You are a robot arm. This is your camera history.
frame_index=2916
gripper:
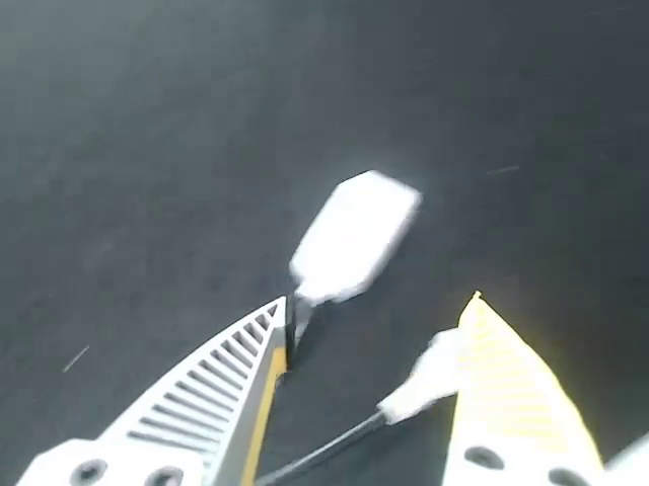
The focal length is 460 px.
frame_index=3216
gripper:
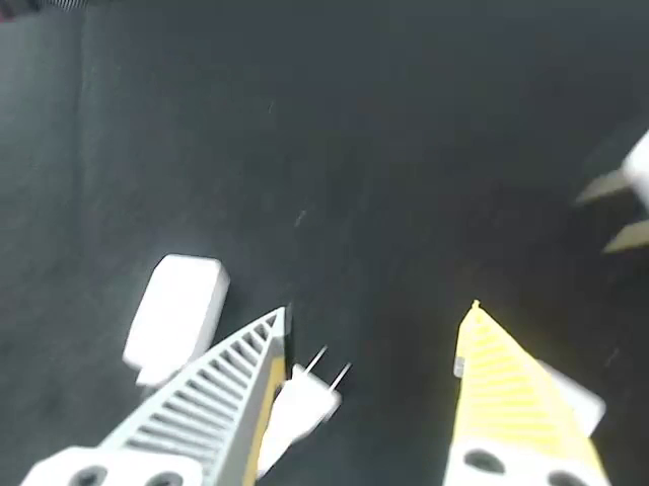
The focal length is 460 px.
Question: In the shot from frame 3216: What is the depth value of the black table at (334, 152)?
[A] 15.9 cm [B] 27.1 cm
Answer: [B] 27.1 cm

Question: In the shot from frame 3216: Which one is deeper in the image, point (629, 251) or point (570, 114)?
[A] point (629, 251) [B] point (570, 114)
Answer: [B] point (570, 114)

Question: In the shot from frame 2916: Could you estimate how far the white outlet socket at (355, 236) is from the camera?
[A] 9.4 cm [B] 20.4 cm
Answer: [B] 20.4 cm

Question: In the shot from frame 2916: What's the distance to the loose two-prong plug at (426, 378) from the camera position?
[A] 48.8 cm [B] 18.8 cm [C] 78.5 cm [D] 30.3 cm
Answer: [B] 18.8 cm

